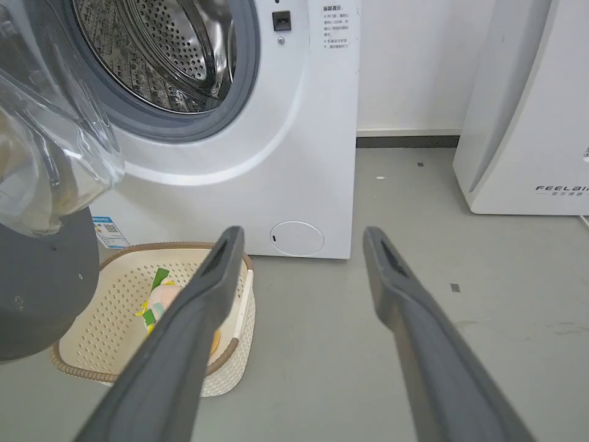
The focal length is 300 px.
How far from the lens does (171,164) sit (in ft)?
1.826

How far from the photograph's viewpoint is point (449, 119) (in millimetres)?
914

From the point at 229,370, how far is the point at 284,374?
0.414 feet

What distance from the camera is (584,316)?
540mm

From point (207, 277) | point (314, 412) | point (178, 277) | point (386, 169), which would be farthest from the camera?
point (386, 169)

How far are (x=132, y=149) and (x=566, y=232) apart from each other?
954 millimetres

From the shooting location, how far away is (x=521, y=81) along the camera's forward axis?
53.7cm

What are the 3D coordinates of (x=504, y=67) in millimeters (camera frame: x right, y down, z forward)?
(401, -293, 558)

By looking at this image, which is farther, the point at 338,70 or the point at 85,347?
the point at 85,347

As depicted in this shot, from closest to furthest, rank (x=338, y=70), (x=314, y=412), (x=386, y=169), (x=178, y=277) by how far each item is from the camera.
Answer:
(x=338, y=70) < (x=314, y=412) < (x=178, y=277) < (x=386, y=169)

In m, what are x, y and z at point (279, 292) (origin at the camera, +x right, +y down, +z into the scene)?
(-0.031, 0.153, 0.649)

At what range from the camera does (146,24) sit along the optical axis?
660mm

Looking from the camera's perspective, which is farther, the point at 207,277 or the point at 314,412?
the point at 314,412

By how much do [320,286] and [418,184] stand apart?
1.458ft

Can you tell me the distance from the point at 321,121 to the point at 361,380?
1.398 feet

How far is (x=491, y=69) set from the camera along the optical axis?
612mm

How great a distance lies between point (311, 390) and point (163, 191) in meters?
0.450

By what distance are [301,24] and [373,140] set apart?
0.678 metres

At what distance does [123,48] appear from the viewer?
1.971 ft

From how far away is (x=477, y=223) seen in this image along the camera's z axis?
0.735 meters

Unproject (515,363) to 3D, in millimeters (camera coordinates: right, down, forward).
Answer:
(377, 242, 499)

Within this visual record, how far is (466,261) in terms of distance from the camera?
659mm

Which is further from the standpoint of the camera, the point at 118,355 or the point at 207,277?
the point at 118,355
